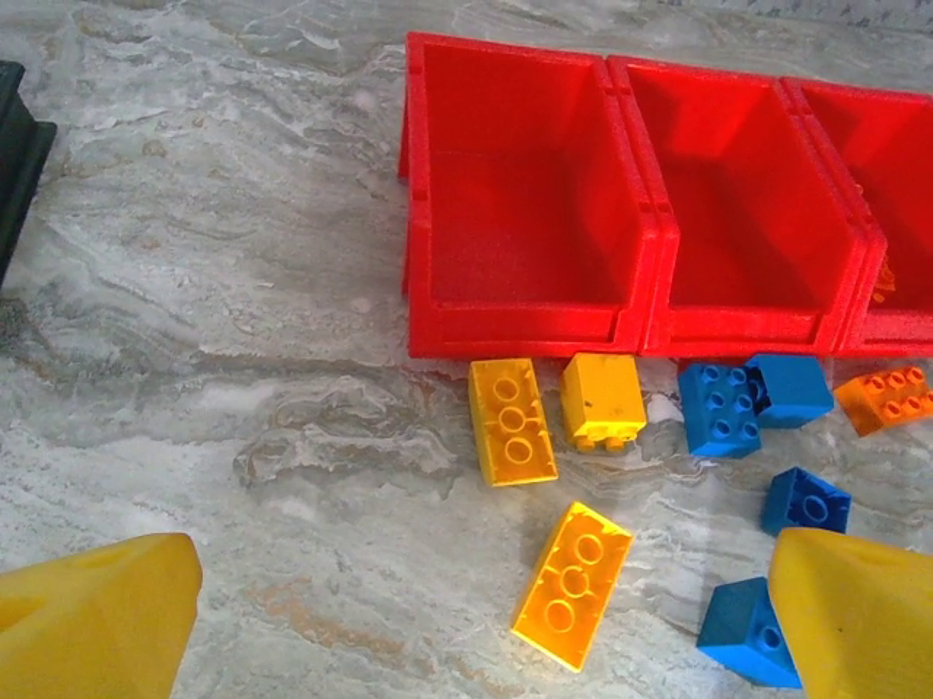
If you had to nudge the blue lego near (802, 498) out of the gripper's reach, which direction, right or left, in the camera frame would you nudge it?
right

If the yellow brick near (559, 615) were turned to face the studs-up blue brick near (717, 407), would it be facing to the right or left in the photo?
right

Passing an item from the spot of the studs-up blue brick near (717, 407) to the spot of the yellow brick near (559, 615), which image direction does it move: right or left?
left

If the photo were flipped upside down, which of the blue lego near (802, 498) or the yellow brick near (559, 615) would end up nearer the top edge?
the yellow brick

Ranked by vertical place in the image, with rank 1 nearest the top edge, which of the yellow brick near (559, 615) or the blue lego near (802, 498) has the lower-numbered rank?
the blue lego

